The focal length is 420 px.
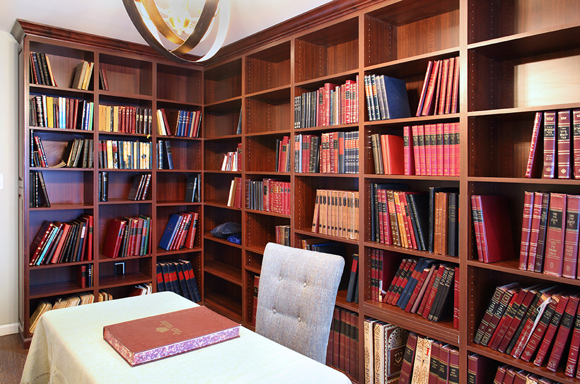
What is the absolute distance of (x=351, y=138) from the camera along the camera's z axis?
255cm

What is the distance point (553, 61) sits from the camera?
1.96m

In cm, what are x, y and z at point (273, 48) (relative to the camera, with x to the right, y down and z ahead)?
(-13, -108, 316)

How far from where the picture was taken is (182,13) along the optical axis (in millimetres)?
1896

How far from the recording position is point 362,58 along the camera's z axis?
2.45m

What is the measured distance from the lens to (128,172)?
12.3 feet

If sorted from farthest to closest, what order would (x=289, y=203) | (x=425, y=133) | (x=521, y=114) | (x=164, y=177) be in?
(x=164, y=177)
(x=289, y=203)
(x=425, y=133)
(x=521, y=114)

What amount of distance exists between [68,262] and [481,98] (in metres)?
3.12

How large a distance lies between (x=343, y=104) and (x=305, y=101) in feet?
1.16

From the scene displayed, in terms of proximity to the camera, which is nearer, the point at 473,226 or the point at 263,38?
the point at 473,226

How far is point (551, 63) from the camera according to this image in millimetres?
1970

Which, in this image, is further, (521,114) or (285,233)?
(285,233)

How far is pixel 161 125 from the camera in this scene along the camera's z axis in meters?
3.74

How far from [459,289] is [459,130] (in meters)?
0.77

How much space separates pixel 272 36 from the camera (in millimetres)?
3088

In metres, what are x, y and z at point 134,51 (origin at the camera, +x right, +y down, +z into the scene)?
(-1.32, -1.19, 3.56)

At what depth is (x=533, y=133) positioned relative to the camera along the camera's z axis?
1805 millimetres

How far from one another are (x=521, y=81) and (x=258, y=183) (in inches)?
76.0

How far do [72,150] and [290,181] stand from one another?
175 centimetres

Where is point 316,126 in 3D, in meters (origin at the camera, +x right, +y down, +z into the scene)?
(0.18, -0.43, 2.78)

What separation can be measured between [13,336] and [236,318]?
1760 mm

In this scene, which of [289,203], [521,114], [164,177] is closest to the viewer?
[521,114]

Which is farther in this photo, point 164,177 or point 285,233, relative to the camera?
point 164,177
